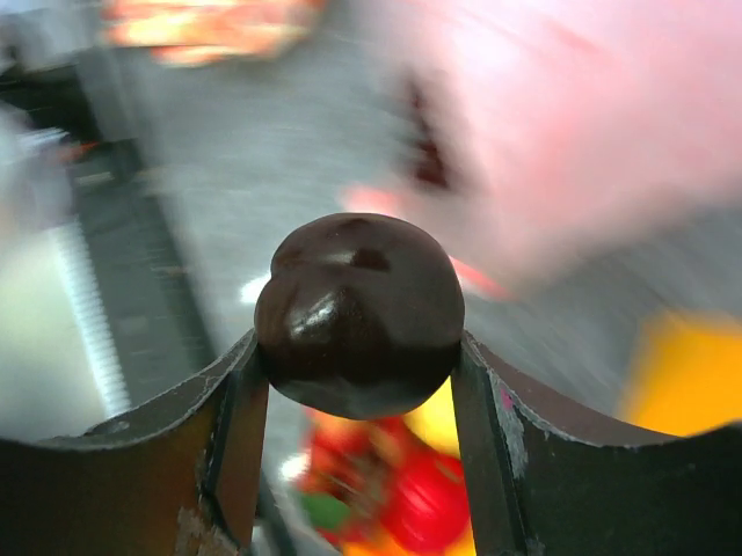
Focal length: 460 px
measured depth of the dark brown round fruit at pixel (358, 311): 11.6 cm
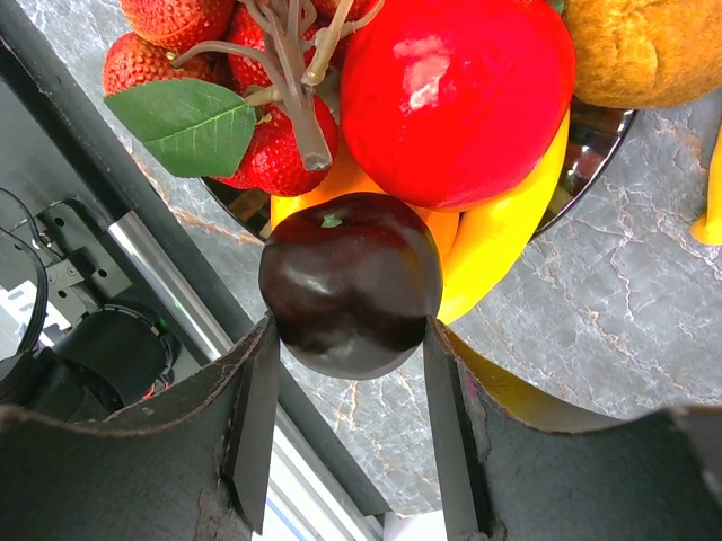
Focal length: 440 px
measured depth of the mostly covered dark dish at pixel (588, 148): 20.2 cm
